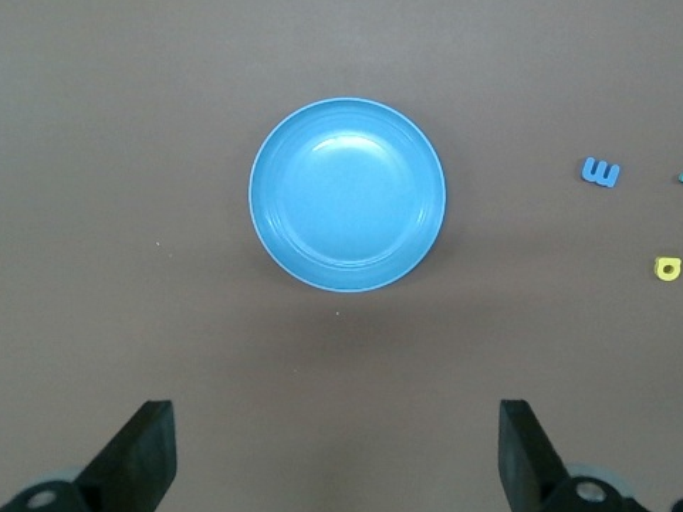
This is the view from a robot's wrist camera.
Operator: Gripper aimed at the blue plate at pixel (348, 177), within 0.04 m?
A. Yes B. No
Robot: B.
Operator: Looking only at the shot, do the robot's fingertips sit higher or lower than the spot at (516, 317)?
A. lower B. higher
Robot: A.
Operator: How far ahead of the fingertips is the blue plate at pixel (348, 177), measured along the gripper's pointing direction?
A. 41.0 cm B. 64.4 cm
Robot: A.
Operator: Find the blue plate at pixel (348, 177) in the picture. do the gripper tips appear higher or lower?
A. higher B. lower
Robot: B.
